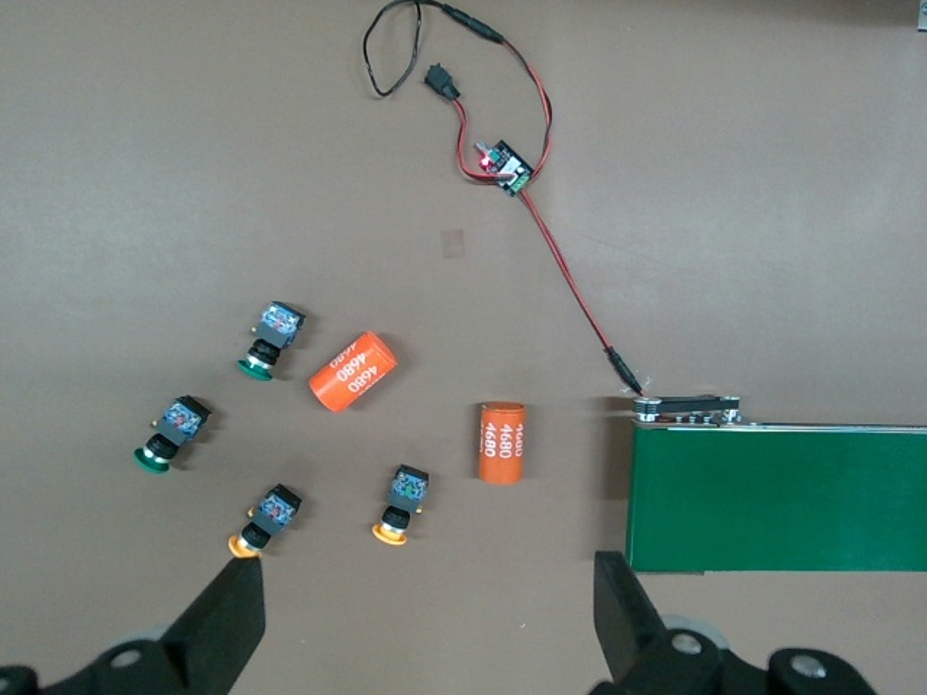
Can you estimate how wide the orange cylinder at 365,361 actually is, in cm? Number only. 4.7
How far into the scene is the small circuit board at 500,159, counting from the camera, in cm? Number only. 57.7
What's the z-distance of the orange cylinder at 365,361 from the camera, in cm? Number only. 56.1
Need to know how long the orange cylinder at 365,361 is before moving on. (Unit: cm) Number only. 8.7
